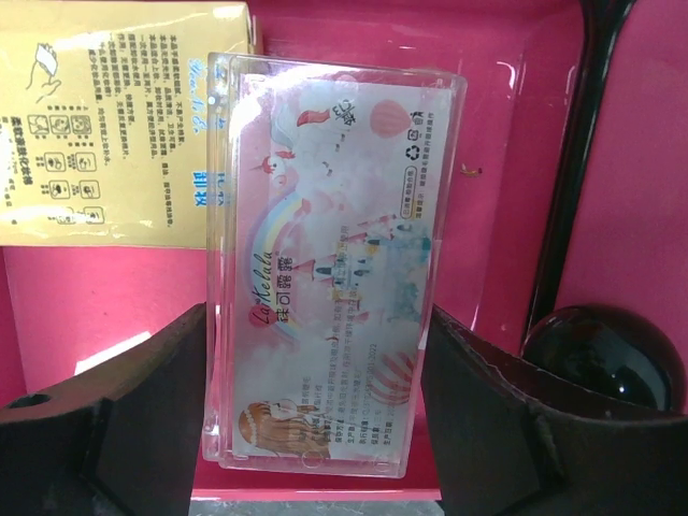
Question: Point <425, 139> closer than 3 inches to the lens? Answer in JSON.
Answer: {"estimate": false}

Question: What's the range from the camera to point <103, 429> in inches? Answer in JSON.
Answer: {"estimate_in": 2.7}

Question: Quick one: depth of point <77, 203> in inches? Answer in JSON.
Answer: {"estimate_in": 5.2}

